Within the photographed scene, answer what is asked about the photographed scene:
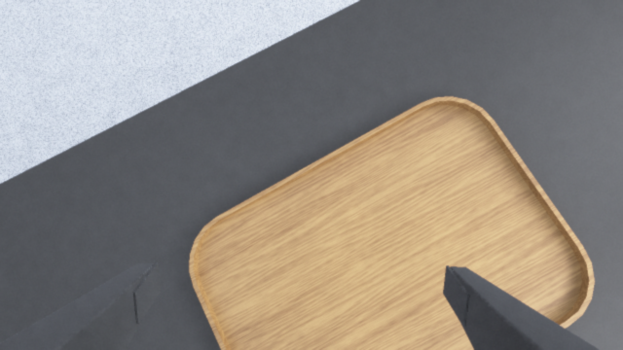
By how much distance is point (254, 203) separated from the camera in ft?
1.25

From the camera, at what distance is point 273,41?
144.1 centimetres

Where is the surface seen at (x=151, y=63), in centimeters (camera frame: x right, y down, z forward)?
(-58.9, -41.0, 148.1)

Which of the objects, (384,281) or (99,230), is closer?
(384,281)

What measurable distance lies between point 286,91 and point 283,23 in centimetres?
114.5

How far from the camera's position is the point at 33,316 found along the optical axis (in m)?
0.39

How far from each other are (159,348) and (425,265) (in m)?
0.25

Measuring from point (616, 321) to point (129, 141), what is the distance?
0.47 metres

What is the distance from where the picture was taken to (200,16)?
1498 mm

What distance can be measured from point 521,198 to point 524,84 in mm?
110

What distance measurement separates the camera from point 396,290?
35.2cm

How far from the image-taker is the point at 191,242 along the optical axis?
1.264ft

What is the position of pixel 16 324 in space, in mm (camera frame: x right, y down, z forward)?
(-286, 144, 389)

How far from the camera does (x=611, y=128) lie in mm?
361

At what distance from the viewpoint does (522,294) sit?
1.114 ft

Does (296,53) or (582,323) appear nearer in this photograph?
(582,323)
